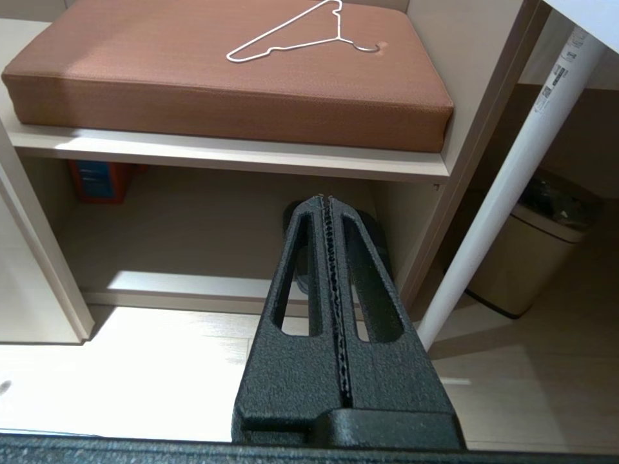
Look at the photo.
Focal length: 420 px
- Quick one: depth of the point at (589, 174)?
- roughly 51.9 in
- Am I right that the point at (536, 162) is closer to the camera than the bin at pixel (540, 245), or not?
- yes
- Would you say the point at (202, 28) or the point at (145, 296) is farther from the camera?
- the point at (145, 296)
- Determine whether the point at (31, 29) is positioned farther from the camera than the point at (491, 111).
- yes
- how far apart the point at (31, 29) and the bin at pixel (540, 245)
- roughly 46.0 in
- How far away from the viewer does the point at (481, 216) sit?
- roughly 24.2 in
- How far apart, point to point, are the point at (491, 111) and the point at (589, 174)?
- roughly 37.5 in
